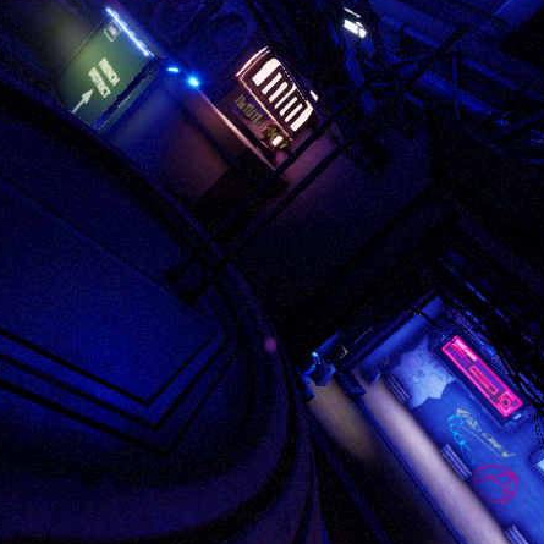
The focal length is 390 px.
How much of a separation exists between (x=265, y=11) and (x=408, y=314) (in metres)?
18.6

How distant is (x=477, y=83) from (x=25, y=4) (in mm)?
27110

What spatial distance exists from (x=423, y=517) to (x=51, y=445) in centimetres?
2070

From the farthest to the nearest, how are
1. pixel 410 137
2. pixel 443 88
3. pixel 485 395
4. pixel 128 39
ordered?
1. pixel 485 395
2. pixel 128 39
3. pixel 410 137
4. pixel 443 88

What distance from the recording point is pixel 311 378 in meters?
19.5

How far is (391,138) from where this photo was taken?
1494cm

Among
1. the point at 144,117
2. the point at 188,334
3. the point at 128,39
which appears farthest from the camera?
the point at 128,39

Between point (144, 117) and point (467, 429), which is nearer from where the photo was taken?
point (144, 117)

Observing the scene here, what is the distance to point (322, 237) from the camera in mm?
15419

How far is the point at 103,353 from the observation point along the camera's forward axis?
6.26ft

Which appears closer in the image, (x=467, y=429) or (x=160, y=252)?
(x=160, y=252)

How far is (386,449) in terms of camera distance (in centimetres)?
2075

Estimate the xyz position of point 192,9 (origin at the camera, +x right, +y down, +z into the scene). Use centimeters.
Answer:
(-480, -1596, 2233)

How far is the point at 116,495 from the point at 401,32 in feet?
54.0

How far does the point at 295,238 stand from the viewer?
16.0 metres

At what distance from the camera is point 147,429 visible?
70.7 inches

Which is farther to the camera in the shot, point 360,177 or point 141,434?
point 360,177

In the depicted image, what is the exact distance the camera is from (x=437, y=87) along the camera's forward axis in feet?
40.4

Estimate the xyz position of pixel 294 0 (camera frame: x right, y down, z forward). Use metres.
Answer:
(0.50, -6.08, 8.20)

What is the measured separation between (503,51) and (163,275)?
54.7 ft

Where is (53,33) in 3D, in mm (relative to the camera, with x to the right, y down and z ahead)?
(-14720, -16122, 25120)

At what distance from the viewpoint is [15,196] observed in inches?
88.0

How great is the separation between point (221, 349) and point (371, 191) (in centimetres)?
1324
